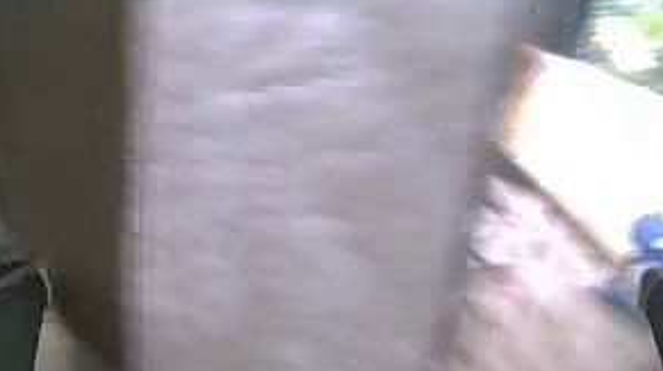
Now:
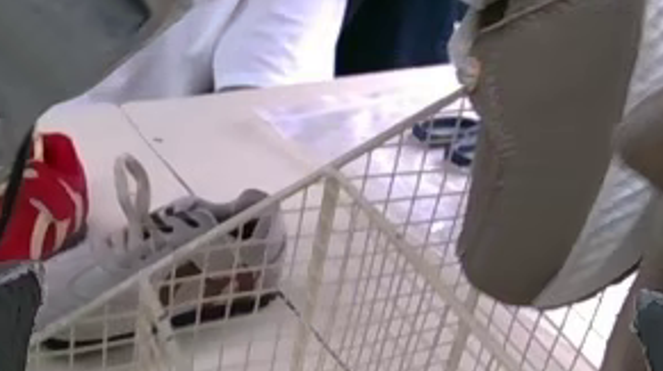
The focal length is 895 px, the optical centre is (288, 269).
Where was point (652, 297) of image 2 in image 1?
on the gripper
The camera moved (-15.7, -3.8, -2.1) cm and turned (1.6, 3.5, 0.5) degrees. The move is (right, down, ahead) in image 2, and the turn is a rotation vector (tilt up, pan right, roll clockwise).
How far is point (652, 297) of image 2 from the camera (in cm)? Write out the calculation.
Same point in image 1: it moves with the camera, so can't triangulate
Depth by eye ≈ 10.6 cm
